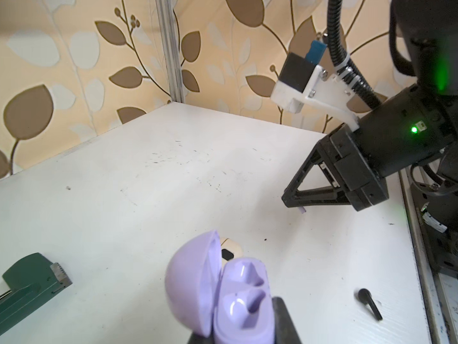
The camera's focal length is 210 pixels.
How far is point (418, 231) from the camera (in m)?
0.33
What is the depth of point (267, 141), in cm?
54.3
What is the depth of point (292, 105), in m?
0.22
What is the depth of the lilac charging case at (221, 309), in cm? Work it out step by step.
True size ≈ 3.1 cm
Opposite edges: (193, 331), (267, 276)
Apparent size = √((267 - 193)² + (331 - 276)²) = 92 px
Depth = focal length × true size / apparent size = 210 × 3.1 / 92 = 7.1 cm
